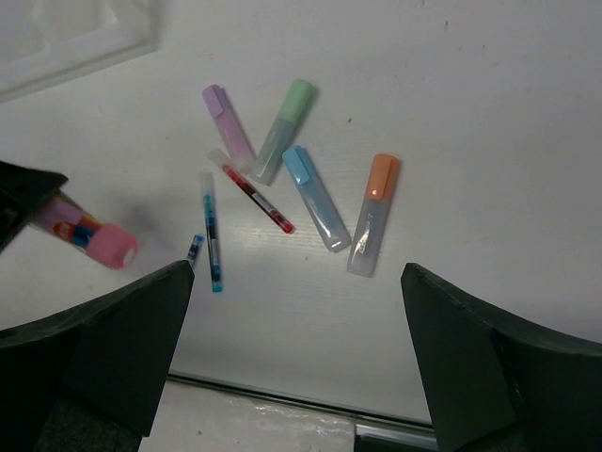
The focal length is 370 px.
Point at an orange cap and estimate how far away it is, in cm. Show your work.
Position in the image: (386, 165)
Edge pixels: (377, 200), (388, 154)
Apparent span = √((388 - 377)² + (200 - 154)²) = 47 px
Physical span ≈ 4.4 cm
Distance = focal length × physical span / apparent span = 370 × 4.4 / 47 = 34.6 cm
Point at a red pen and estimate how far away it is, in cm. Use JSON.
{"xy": [216, 155], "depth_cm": 43.2}
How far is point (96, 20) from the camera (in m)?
0.53
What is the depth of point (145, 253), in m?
0.46
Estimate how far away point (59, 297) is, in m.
0.51
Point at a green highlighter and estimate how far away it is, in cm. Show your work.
Position in the image: (299, 94)
Edge pixels: (259, 181), (306, 81)
Apparent span = √((306 - 259)² + (181 - 81)²) = 110 px
Physical span ≈ 11.6 cm
Distance = focal length × physical span / apparent span = 370 × 11.6 / 110 = 39.0 cm
